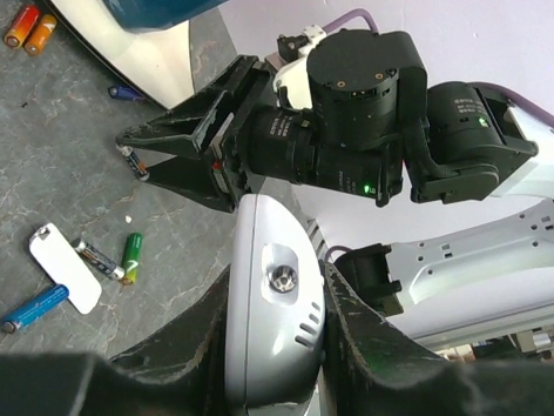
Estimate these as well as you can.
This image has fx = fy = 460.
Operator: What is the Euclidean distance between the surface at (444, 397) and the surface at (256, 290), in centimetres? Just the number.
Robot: 5.1
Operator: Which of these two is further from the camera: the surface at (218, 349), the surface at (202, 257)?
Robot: surface at (202, 257)
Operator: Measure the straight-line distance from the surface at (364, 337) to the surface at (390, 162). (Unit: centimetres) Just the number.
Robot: 25.1
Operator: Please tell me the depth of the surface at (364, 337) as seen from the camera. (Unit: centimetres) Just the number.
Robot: 8.7
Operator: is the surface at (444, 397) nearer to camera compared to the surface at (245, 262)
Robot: yes
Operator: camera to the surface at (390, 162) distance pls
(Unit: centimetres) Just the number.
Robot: 32.3
